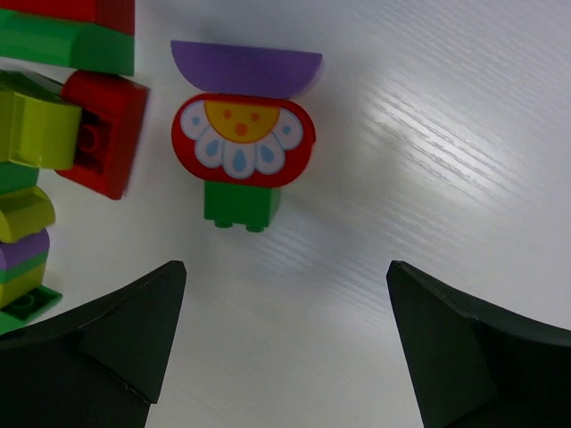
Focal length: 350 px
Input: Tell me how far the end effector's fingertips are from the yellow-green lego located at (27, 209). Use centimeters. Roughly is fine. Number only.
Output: 15
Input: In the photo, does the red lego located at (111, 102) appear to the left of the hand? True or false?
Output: true
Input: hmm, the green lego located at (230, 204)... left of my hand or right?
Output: left
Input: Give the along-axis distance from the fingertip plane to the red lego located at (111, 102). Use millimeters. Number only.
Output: 69
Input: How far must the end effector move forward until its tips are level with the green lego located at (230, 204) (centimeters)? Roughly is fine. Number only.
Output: 3
